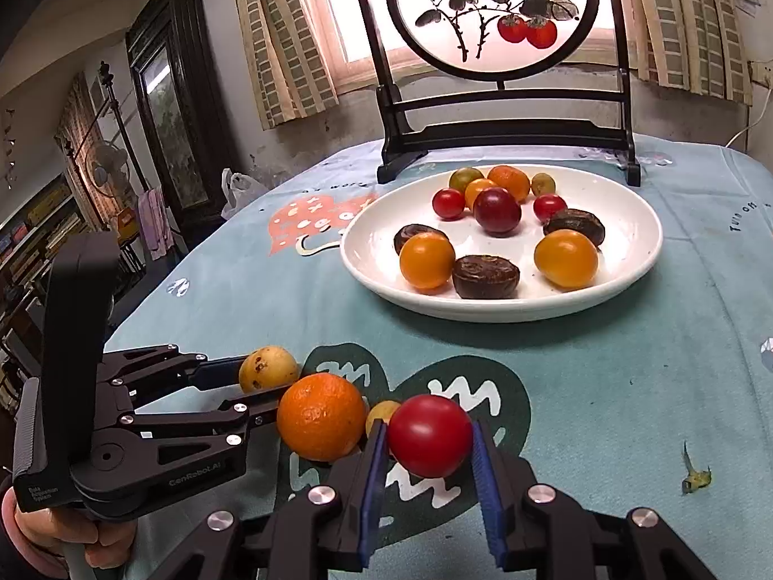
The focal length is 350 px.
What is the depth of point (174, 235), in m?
1.52
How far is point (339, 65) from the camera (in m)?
0.96
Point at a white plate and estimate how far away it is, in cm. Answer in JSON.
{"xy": [632, 244], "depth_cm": 22.6}
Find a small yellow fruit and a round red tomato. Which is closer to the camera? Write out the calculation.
Small yellow fruit: pixel (269, 366), depth ≈ 18.8 cm
Round red tomato: pixel (429, 432), depth ≈ 11.0 cm
Comparison: 11.0 < 18.8
Closer: round red tomato
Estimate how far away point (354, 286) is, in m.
0.27
